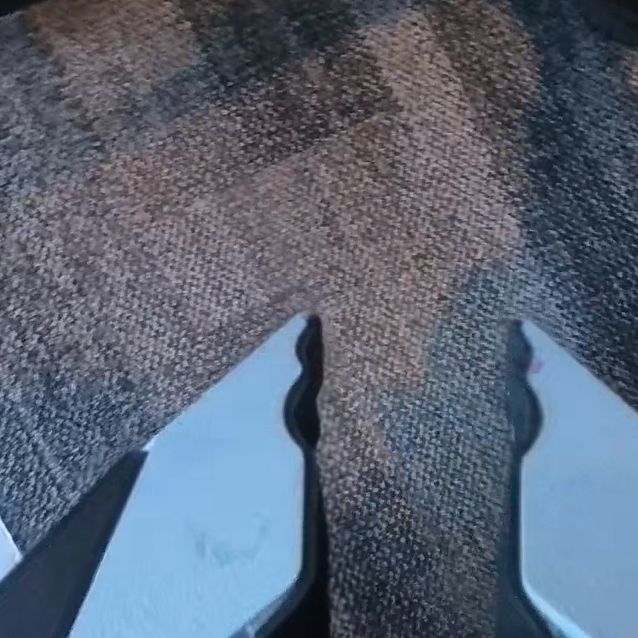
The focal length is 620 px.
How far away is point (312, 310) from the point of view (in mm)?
558

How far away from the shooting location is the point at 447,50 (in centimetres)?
57.4

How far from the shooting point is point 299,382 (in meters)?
0.109

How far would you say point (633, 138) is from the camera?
1.812 ft

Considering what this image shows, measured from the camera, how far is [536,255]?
54.7cm

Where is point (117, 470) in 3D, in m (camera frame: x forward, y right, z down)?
(0.094, -0.028, 0.023)

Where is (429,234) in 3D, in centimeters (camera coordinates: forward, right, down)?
(55.7, 10.4, -7.3)

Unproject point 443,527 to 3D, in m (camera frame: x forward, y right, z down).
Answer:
(0.525, 0.115, 0.188)

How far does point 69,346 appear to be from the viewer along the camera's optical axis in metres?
0.566

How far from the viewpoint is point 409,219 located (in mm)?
560

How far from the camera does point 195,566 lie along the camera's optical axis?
0.076 m

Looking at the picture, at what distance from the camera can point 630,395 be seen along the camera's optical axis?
526mm
